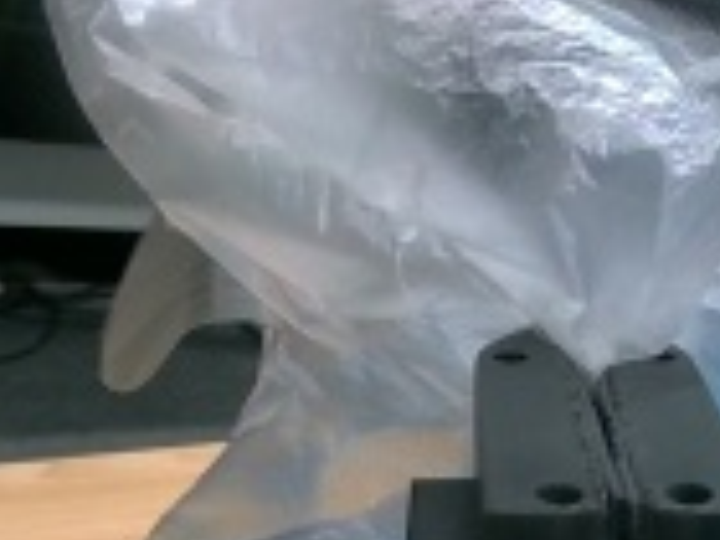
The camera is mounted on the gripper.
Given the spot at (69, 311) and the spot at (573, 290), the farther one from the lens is the spot at (69, 311).
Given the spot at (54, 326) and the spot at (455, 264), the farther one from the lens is the spot at (54, 326).
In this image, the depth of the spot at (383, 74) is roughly 13.2 cm.
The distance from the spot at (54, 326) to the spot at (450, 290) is 206.9 cm.
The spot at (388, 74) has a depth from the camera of 13.2 cm.
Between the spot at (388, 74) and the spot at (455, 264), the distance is 2.3 cm.
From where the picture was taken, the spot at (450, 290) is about 12.9 cm away.
